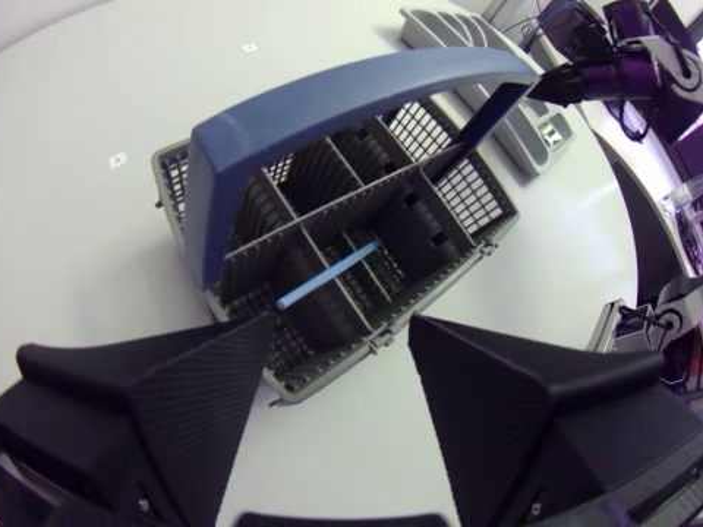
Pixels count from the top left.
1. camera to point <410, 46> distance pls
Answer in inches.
About 18.9 inches.
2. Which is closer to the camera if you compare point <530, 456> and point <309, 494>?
Point <530, 456>.
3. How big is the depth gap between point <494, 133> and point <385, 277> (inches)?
About 6.9 inches.
